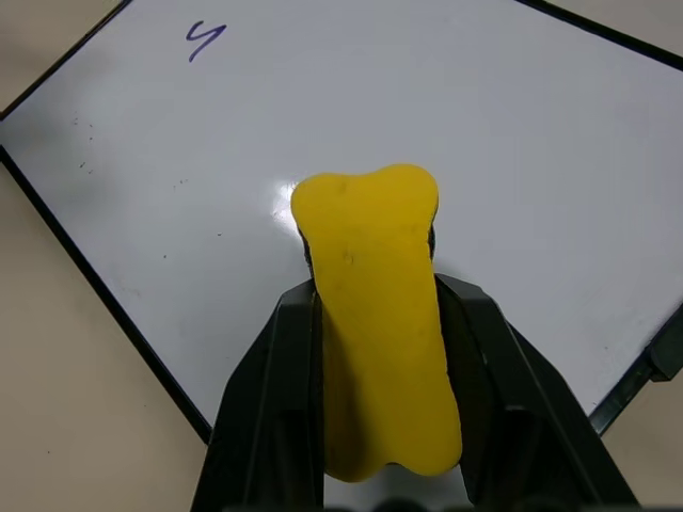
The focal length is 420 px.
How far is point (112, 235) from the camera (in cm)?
17.1
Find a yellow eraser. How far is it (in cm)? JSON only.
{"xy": [390, 405], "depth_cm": 8.0}
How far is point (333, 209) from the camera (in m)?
0.10
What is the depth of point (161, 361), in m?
0.15
